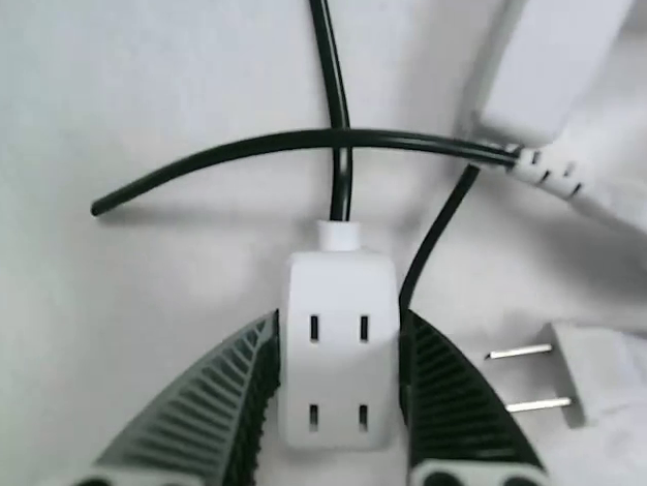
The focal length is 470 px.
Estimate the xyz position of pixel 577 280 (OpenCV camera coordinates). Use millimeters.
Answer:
(61, 9, 114)

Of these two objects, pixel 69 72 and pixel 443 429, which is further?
pixel 69 72

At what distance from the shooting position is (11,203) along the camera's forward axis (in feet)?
0.499

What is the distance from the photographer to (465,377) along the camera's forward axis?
9.9cm

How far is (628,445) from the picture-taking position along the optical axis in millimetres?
114

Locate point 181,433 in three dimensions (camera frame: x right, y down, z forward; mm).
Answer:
(-26, 35, 85)

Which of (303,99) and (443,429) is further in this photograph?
(303,99)

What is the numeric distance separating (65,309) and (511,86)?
0.471ft

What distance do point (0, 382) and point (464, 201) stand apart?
16.3cm

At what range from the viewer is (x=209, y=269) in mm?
137

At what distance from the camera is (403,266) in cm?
12.3

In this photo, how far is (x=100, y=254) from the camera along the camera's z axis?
145mm

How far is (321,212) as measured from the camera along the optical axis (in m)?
0.127

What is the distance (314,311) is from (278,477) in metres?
0.057

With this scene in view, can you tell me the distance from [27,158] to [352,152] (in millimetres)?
105

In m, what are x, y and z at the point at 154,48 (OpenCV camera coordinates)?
(-0.049, -0.056, 0.136)

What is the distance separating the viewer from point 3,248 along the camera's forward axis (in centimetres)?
15.4

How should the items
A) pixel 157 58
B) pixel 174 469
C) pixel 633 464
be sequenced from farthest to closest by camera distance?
pixel 157 58 > pixel 633 464 > pixel 174 469

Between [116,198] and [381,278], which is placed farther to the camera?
[116,198]

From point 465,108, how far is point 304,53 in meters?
0.045

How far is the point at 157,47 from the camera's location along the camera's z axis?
135 millimetres

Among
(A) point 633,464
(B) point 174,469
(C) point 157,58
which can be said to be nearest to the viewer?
(B) point 174,469

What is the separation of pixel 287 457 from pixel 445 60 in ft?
0.382
